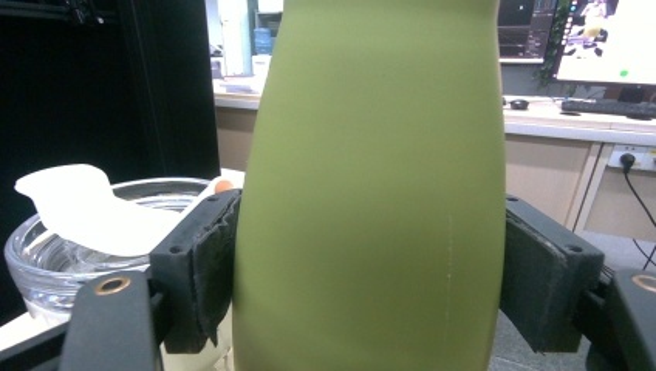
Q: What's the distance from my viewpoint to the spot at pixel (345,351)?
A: Approximately 6.5 centimeters.
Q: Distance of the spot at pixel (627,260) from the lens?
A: Estimated at 164.2 centimeters.
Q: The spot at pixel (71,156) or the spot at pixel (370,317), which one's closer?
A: The nearer one is the spot at pixel (370,317).
